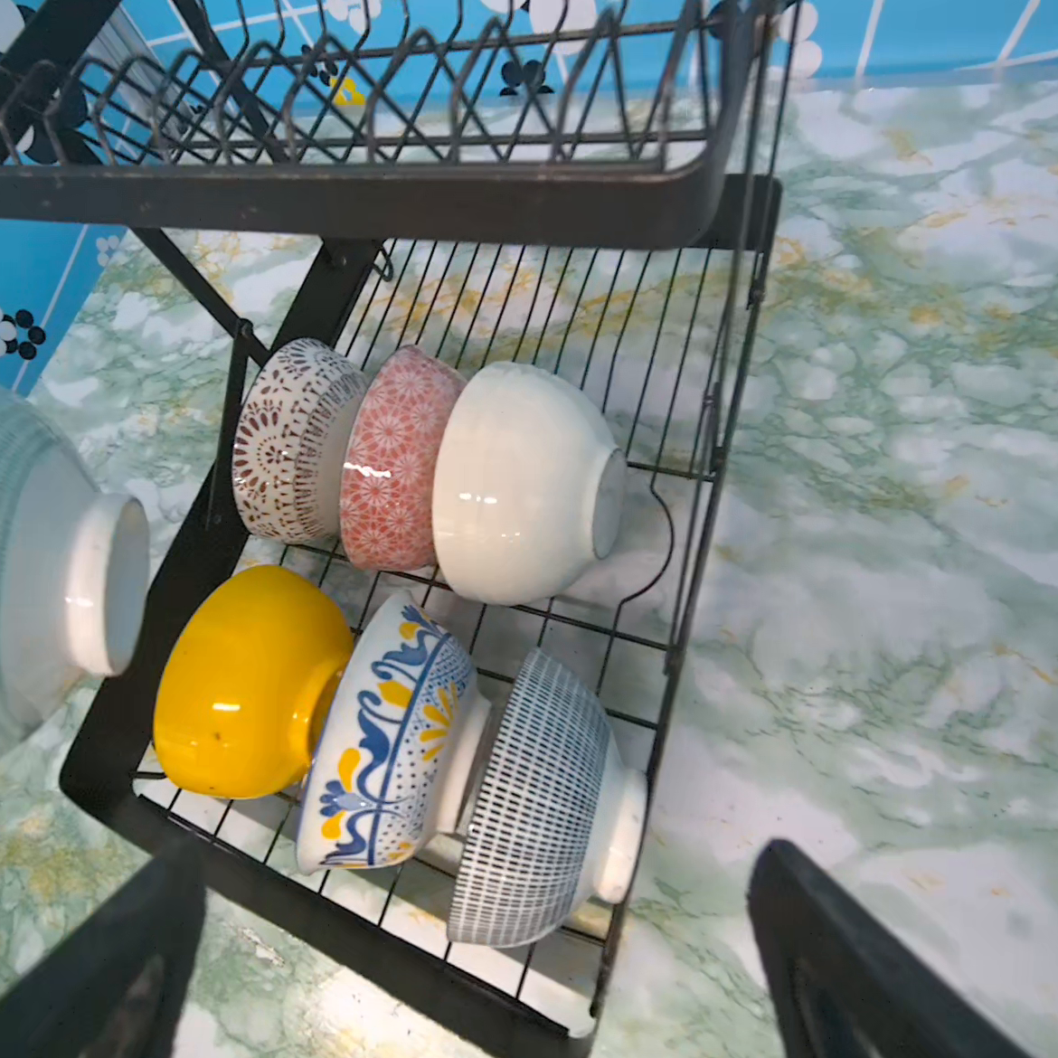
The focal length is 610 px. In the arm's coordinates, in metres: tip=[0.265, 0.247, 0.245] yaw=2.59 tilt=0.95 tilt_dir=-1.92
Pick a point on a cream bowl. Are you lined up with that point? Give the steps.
Cream bowl: at (531, 465)
Where the gripper would land if lowered straight down: (568, 864)
Error right in the picture ≈ -0.003 m
Error up in the picture ≈ 0.145 m
Picture right, in the arm's axes = (cos(yaw), sin(yaw)) = (cos(2.59), sin(2.59)) = (-0.852, 0.524)
Picture up, in the arm's axes = (-sin(yaw), cos(yaw)) = (-0.524, -0.852)
Move = error right * picture right + error up * picture up = -0.003 * (-0.852, 0.524) + 0.145 * (-0.524, -0.852) = (-0.073, -0.125) m
New position = tip + move = (0.265, 0.247) + (-0.073, -0.125) = (0.192, 0.122) m
Distance to move = sqrt((-0.073)^2 + (-0.125)^2) = 0.145 m
Lined up (within 0.02 m)? 0.145 >= 0.02, so no
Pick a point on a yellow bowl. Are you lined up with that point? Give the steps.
Yellow bowl: at (266, 642)
Where the gripper would land if lowered straight down: (568, 864)
Error right in the picture ≈ -0.134 m
Error up in the picture ≈ 0.083 m
Picture right, in the arm's axes = (cos(yaw), sin(yaw)) = (cos(2.59), sin(2.59)) = (-0.852, 0.524)
Picture up, in the arm's axes = (-sin(yaw), cos(yaw)) = (-0.524, -0.852)
Move = error right * picture right + error up * picture up = -0.134 * (-0.852, 0.524) + 0.083 * (-0.524, -0.852) = (0.071, -0.141) m
New position = tip + move = (0.265, 0.247) + (0.071, -0.141) = (0.336, 0.106) m
Distance to move = sqrt(0.071^2 + (-0.141)^2) = 0.158 m
Lined up (within 0.02 m)? 0.158 >= 0.02, so no
